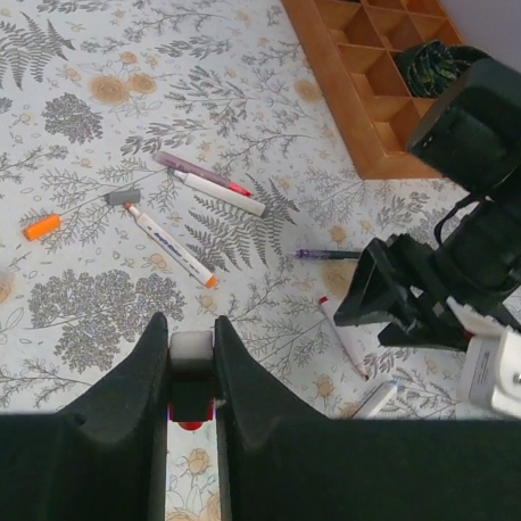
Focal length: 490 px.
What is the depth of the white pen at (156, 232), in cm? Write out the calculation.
True span ~ 11.2 cm
Edges: (125, 204), (214, 285)
Apparent span = sqrt((214 - 125)**2 + (285 - 204)**2) = 120 px
Depth = focal length * true span / apparent span = 490 * 11.2 / 120 = 45.7 cm
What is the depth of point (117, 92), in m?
0.520
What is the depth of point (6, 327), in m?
0.378
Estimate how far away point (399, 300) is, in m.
0.347
